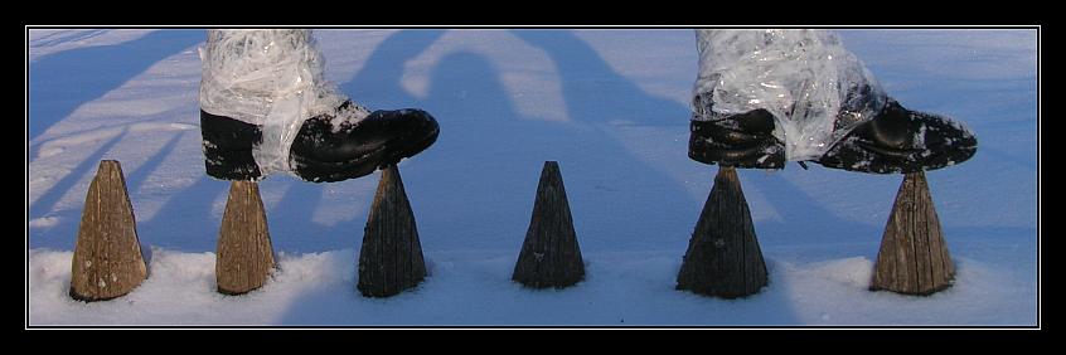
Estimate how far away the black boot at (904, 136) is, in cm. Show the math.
Opposite edges: (823, 154), (975, 154)
Physical size across the line of sight ≈ 37.0 cm
Apparent size = 975 − 823 = 152 px
Focal length ≈ 1070 px
Depth = focal length × physical size ÷ apparent size = 1070 × 37.0 ÷ 152 = 260.5 cm
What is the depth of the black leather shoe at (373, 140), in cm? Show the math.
Opposite edges: (289, 150), (438, 138)
Physical size across the line of sight ≈ 36.7 cm
Apparent size = √((438 − 289)² + (150 − 138)²) = 149 px
Depth = focal length × physical size ÷ apparent size = 1070 × 36.7 ÷ 149 = 263.6 cm
